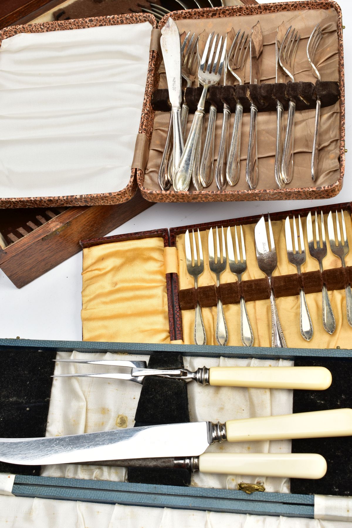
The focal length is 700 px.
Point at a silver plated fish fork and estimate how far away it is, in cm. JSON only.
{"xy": [299, 262], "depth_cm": 77.1}
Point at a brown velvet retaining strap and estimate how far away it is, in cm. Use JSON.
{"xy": [256, 96], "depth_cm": 77.8}
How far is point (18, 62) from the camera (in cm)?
88.7
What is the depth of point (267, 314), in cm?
76.5
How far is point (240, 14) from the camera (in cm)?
83.9
